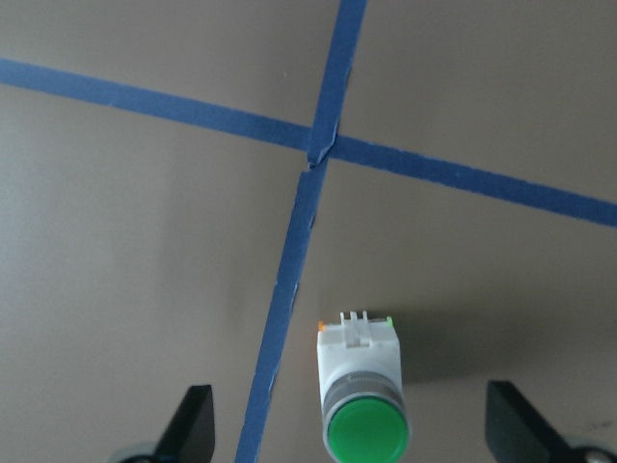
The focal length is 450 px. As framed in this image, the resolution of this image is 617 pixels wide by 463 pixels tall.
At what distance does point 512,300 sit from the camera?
0.621 ft

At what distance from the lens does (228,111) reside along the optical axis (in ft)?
0.592

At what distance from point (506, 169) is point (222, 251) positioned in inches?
4.80

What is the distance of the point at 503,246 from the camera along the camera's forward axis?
18.5cm

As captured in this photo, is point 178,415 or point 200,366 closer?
point 178,415

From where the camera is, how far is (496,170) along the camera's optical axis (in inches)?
7.11

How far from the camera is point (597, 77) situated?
0.174 m

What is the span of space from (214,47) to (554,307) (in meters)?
0.177

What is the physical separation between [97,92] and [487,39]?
0.514 feet

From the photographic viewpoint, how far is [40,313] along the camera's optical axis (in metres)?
0.195

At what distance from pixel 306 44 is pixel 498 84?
77mm

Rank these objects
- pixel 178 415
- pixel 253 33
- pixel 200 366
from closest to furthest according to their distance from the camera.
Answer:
pixel 178 415
pixel 253 33
pixel 200 366

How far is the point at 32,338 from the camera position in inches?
7.74

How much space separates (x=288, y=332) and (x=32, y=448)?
13.3 centimetres

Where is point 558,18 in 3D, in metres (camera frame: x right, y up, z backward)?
(0.095, 0.081, -0.171)

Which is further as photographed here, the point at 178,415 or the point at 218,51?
the point at 218,51

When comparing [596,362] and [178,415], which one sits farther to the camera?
[596,362]

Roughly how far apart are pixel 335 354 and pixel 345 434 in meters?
0.029

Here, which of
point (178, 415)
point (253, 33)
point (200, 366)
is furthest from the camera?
point (200, 366)

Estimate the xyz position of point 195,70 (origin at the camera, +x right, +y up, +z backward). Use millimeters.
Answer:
(-48, 63, -179)

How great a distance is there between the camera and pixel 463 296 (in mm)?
189

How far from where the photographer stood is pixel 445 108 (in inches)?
6.97

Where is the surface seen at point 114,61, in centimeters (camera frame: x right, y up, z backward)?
(-8.0, 6.7, -17.9)
